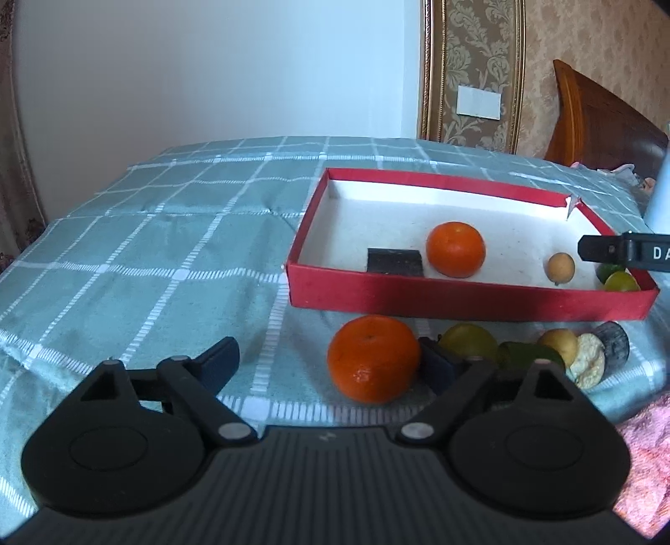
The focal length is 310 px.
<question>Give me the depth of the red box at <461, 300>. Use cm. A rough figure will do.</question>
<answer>About 17 cm from the camera.</answer>
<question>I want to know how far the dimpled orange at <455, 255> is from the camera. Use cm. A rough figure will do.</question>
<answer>Estimated at 21 cm.</answer>
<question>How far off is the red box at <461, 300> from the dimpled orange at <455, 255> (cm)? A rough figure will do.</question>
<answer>My estimate is 4 cm.</answer>
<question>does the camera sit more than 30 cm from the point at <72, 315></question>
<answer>no</answer>
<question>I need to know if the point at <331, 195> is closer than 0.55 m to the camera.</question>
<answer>yes</answer>
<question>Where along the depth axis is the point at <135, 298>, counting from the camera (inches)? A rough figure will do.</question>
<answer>I'd say 8 in.</answer>
